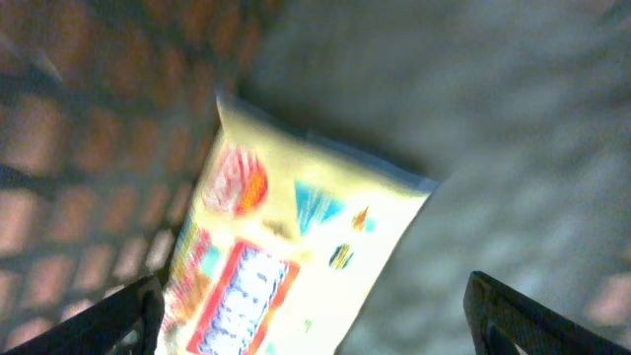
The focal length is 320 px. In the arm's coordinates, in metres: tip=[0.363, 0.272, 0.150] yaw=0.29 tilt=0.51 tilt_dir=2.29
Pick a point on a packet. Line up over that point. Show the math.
Packet: at (306, 206)
Spot straight below the gripper: (353, 235)
Error right in the picture ≈ -0.028 m
Error up in the picture ≈ 0.017 m
Picture right, in the arm's axes = (cos(yaw), sin(yaw)) = (cos(0.29), sin(0.29)) = (0.958, 0.286)
Picture up, in the arm's axes = (-sin(yaw), cos(yaw)) = (-0.286, 0.958)
Move = error right · picture right + error up · picture up = -0.028 · (0.958, 0.286) + 0.017 · (-0.286, 0.958) = (-0.032, 0.008) m
Goal = tip + move = (0.363, 0.272) + (-0.032, 0.008) = (0.331, 0.280) m
Distance to move = √((-0.032)² + 0.008²) = 0.033 m
Lined up already (within 0.02 m)? 0.033 ≥ 0.02, so no
